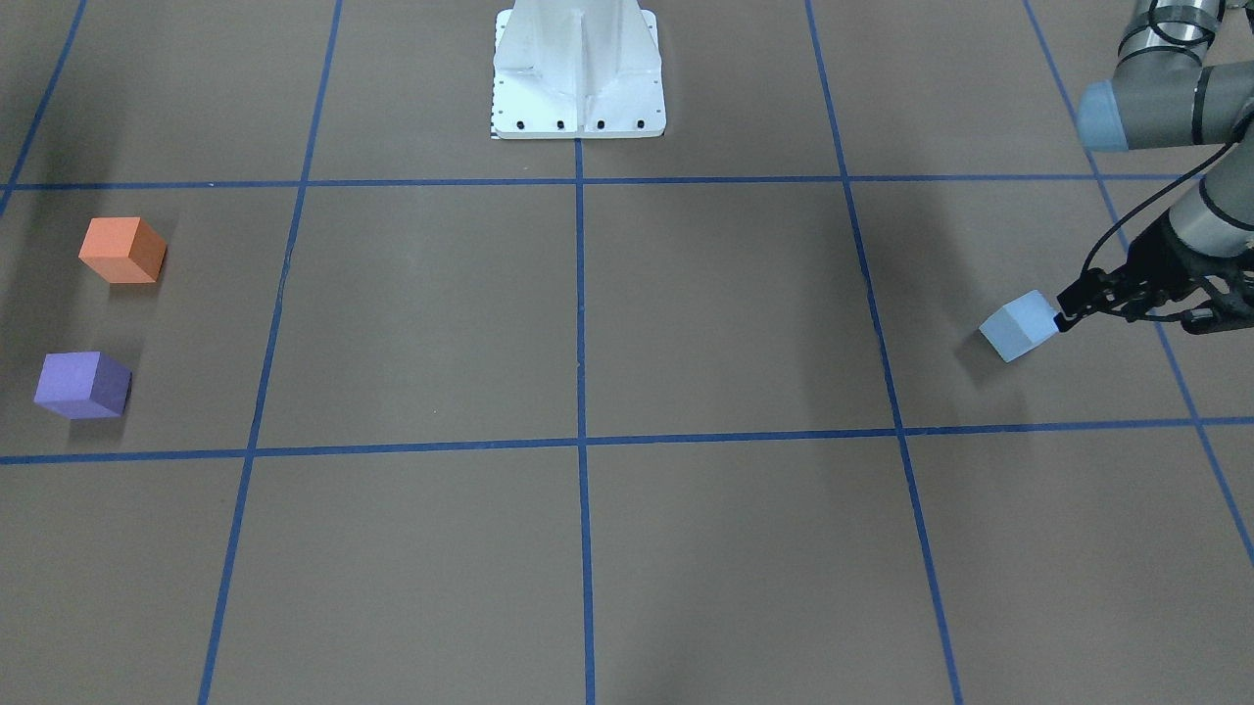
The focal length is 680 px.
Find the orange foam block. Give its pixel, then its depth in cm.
(121, 250), 84.4 cm
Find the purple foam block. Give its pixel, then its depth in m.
(79, 386), 0.772 m
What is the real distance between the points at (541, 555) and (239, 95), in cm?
83.6
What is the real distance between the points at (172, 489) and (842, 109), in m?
1.068
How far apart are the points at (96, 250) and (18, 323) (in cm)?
14.5
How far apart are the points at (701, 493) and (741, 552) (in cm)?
8.1
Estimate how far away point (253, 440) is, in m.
0.815
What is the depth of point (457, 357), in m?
0.875
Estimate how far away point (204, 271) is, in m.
0.910
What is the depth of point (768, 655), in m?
0.748
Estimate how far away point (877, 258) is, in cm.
97.0
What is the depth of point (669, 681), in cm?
72.8
